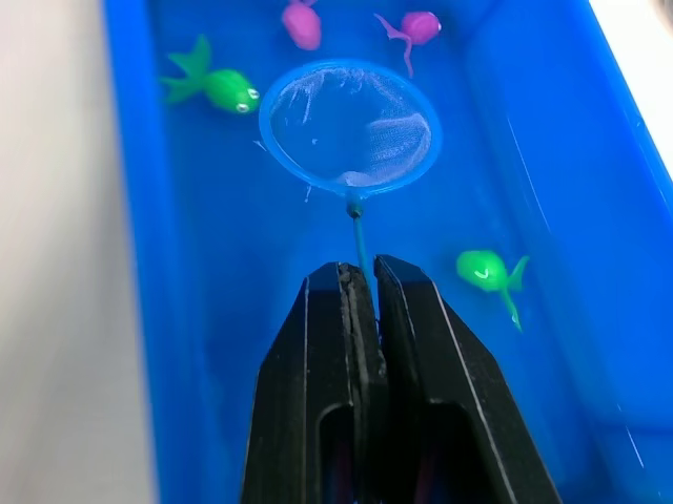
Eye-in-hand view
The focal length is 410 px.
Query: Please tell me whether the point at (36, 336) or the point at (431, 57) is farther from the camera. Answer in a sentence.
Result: Between the point at (36, 336) and the point at (431, 57), the greater distance from the camera belongs to the point at (431, 57).
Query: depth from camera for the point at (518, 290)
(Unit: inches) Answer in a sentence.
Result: The distance from the camera to the point at (518, 290) comes out to 7 inches.
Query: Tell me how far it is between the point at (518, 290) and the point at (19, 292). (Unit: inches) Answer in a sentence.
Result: Measured point to point, the point at (518, 290) and the point at (19, 292) are 8 inches apart.
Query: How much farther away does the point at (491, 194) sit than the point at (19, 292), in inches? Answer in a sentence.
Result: The point at (491, 194) sits deeper in the scene than the point at (19, 292), by 2 inches.
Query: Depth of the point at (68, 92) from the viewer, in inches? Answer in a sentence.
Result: The distance between the lens and the point at (68, 92) is 7 inches.
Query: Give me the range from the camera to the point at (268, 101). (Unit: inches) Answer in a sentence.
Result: Looking through the camera, the point at (268, 101) is about 6 inches away.
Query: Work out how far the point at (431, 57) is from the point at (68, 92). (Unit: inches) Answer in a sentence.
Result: distance from the point at (431, 57) to the point at (68, 92) is roughly 7 inches
